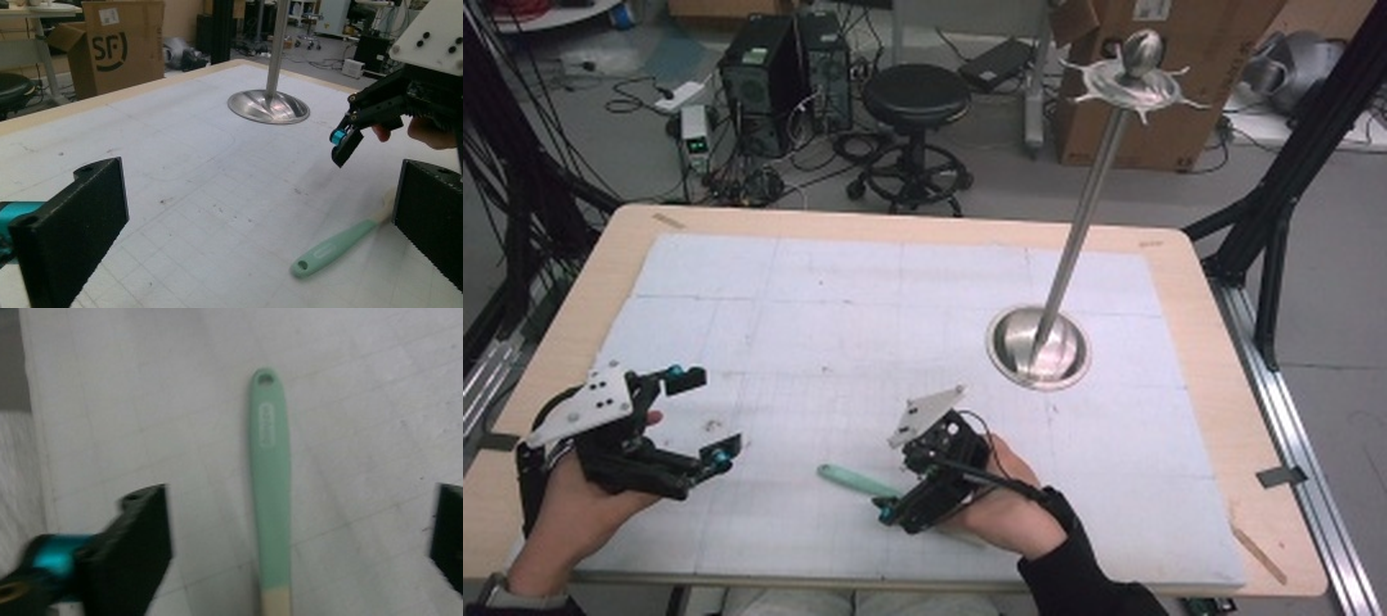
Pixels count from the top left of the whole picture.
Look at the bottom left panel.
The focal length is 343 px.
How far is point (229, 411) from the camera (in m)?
0.167
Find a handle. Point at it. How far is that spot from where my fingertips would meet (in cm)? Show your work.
Where the fingertips would meet: at (291, 509), depth ≈ 11.2 cm
Handle: at (270, 483), depth ≈ 15.3 cm
Ahead = object depth - fingertip depth = 15.3 - 11.2 = 4.1 cm
Right of the fingertips ≈ -0.6 cm
Down from the fingertips ≈ -1.0 cm
Straight-line distance = sqrt(ahead^2 + right^2 + down^2) = sqrt(4.1^2 + (-0.6)^2 + (-1.0)^2) = 4.3 cm
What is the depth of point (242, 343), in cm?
18.3
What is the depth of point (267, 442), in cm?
16.0
